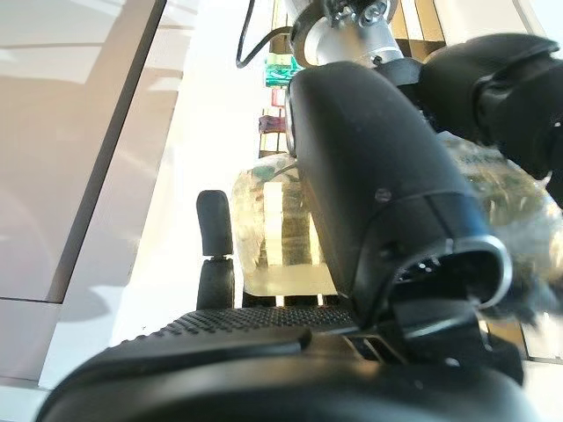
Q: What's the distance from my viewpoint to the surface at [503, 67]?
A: 83 mm
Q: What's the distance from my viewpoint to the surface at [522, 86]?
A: 78 mm
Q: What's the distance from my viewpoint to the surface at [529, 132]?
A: 77 mm
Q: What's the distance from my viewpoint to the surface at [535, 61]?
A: 79 mm
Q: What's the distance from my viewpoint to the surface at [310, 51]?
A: 187 mm
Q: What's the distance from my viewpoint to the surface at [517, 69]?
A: 81 mm
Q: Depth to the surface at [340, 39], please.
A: 169 mm
